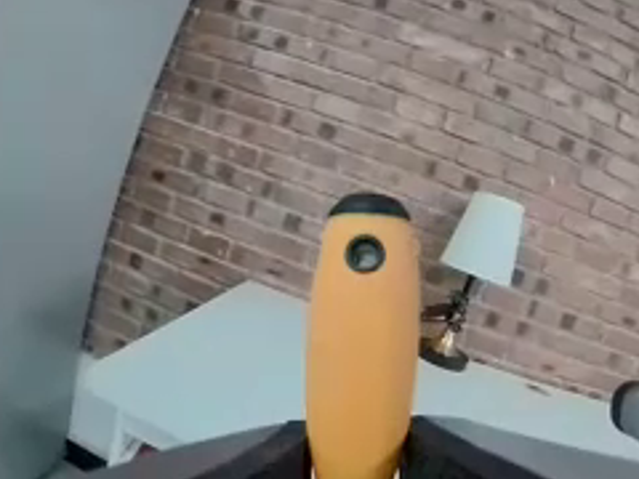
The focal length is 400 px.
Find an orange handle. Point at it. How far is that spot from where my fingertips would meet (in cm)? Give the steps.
Where the fingertips would meet: at (374, 410), depth ≈ 11.0 cm
Orange handle: at (363, 315), depth ≈ 8.8 cm
Forward = object depth - fingertip depth = 8.8 - 11.0 = -2.2 cm
Right of the fingertips ≈ -0.4 cm
Down from the fingertips ≈ -3.3 cm
Total distance = √(forward² + right² + down²) = √((-2.2)² + (-0.4)² + (-3.3)²) = 4.0 cm
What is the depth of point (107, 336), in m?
1.001
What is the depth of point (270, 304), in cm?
85.6
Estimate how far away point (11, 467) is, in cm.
70.9
